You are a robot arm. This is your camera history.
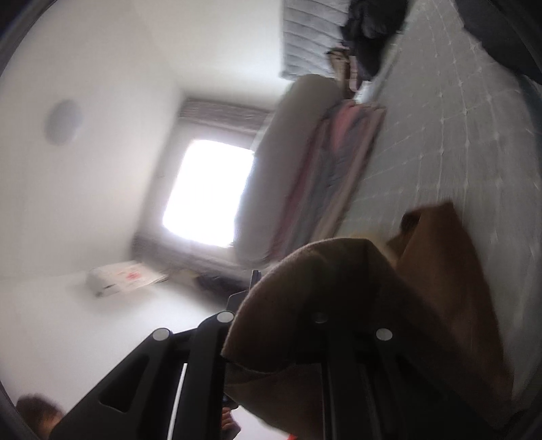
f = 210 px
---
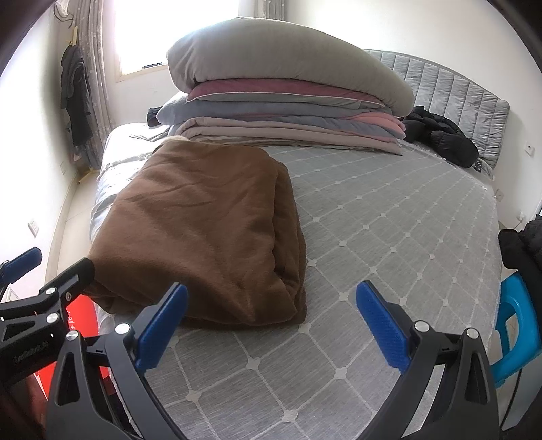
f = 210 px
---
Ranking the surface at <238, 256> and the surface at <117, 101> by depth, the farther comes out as the surface at <117, 101>.
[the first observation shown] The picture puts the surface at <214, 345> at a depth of 7 cm.
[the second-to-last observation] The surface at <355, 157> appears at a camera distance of 64 cm.
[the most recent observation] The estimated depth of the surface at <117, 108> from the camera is 132 cm.
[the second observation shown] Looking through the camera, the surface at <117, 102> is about 129 cm away.
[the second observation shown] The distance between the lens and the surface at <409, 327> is 7 cm.
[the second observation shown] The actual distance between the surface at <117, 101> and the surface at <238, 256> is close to 217 cm.
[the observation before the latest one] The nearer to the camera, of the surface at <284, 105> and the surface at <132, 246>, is the surface at <284, 105>.
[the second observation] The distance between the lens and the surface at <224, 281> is 15 cm.
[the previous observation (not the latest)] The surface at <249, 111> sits 256 cm from the camera.
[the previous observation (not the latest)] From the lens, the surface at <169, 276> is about 255 cm away.
